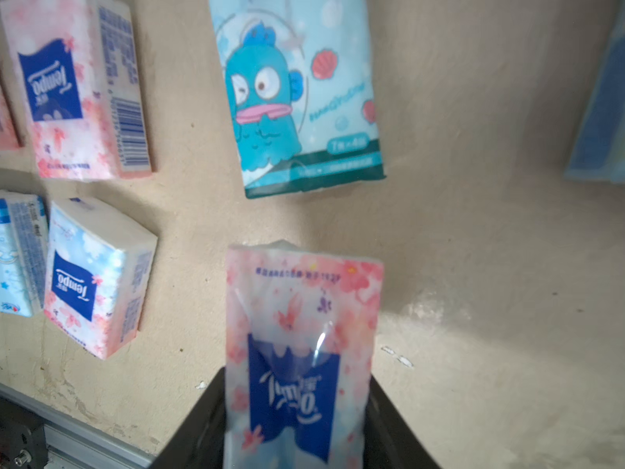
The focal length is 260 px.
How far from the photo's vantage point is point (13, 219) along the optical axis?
0.146 m

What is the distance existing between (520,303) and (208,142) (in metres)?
0.160

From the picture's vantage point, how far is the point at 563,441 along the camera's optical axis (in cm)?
13.1

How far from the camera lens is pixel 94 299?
135 mm

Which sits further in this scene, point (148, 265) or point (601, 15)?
point (148, 265)

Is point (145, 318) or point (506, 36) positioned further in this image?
point (145, 318)

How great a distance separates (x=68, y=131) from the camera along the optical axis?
0.112m

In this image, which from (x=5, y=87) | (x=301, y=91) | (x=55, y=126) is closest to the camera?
(x=301, y=91)

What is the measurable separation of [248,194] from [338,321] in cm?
6.1

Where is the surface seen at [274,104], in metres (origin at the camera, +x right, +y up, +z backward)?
(-0.014, 0.043, -0.093)

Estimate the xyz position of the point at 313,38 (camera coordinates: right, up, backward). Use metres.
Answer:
(0.000, 0.060, -0.086)

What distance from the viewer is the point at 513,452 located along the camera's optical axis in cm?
13.8

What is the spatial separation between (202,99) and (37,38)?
0.070 metres

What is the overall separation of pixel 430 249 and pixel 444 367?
0.056 meters

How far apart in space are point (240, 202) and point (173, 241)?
51mm

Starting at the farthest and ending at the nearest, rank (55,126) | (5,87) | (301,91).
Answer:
(5,87)
(55,126)
(301,91)

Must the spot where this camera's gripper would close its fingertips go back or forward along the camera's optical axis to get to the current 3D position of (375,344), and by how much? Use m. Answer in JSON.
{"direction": "forward", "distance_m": 0.044}

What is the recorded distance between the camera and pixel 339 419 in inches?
2.78

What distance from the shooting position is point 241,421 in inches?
2.78

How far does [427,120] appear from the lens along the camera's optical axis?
0.111m

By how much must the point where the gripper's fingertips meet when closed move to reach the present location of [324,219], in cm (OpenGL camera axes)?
(1.2, 5.7, -3.4)

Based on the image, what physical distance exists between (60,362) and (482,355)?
0.979ft

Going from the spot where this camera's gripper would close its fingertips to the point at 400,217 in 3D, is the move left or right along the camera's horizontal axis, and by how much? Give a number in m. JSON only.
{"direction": "right", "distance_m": 0.046}

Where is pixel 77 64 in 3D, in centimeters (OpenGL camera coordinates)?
(-9.9, 6.7, -10.3)

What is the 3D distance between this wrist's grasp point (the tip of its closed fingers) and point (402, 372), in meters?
0.070

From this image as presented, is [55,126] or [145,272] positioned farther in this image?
[145,272]

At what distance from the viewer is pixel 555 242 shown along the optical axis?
11.3 centimetres
